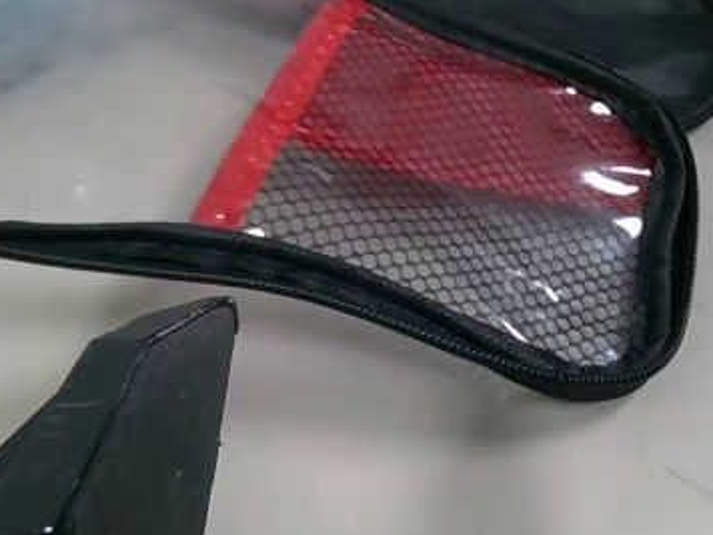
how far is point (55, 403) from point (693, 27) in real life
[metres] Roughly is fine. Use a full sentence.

The direct distance between point (693, 27) and point (55, 403) works out to 0.26 metres.

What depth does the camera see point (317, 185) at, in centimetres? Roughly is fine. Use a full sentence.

In this image, the depth of point (317, 185) is roughly 19 centimetres.

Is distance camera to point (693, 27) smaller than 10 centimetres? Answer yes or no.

no

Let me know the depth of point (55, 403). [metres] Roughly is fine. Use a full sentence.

From the lens, point (55, 403) is about 0.07 metres away.

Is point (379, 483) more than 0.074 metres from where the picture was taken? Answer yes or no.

yes

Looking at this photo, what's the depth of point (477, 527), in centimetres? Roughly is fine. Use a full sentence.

Measured from the camera, point (477, 527) is 14 centimetres away.

